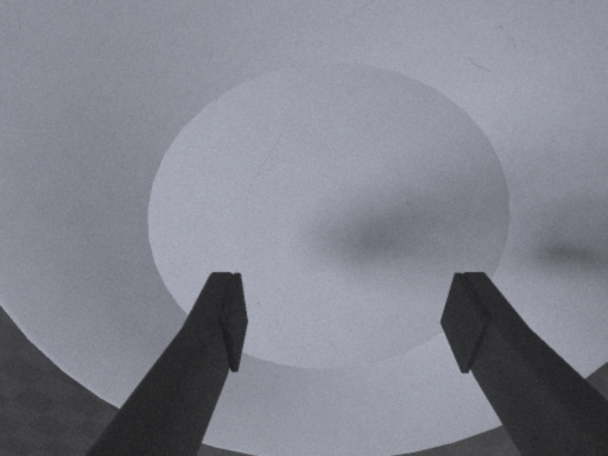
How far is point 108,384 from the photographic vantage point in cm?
13.2

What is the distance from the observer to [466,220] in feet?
0.359

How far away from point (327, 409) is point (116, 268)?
0.352ft

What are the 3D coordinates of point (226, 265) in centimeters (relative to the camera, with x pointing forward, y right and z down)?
(12.0, -2.8, 1.3)

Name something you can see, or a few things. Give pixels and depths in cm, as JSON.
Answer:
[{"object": "plate", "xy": [304, 197], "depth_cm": 10.6}]

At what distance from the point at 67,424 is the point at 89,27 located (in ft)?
0.658

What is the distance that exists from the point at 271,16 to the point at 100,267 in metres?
0.094

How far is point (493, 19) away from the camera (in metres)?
0.076

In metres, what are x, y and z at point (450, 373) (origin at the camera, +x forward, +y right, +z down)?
(0.140, 0.061, 0.061)

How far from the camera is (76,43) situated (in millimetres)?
76

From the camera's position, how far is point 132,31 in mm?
76

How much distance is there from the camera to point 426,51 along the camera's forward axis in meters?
0.083

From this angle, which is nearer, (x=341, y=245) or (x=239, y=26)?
(x=239, y=26)

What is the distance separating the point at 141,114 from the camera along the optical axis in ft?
0.294

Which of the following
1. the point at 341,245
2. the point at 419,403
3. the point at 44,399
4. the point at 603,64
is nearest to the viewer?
the point at 603,64

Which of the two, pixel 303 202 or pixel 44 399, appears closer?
pixel 303 202

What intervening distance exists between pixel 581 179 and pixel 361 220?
6.2 centimetres

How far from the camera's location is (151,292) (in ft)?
0.408
